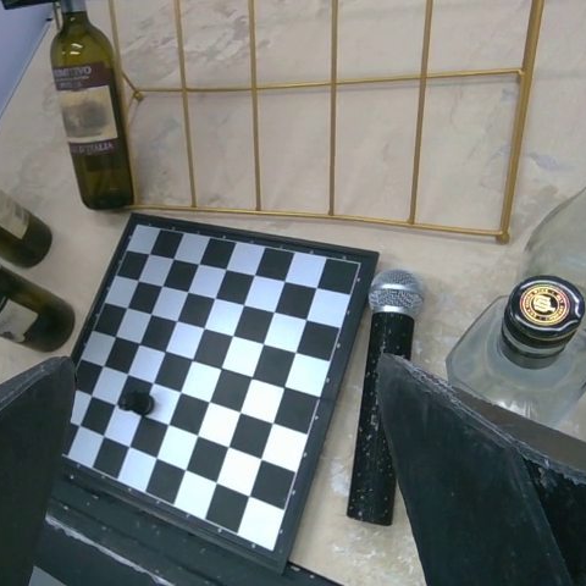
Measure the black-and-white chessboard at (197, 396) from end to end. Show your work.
Real size ~ 31.3 cm
Endpoints: (161, 516), (249, 232)
Apparent size = sqrt((249 - 161)**2 + (516 - 232)**2) = 297 px
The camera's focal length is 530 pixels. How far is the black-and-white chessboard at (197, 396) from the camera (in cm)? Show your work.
Depth = focal length * real size / apparent size = 530 * 31.3 / 297 = 55.9 cm
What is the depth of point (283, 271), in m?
0.57
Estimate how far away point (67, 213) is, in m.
0.75
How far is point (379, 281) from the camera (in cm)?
50.1
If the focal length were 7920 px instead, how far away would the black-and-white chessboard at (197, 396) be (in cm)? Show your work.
Depth = focal length * real size / apparent size = 7920 * 31.3 / 297 = 834.7 cm
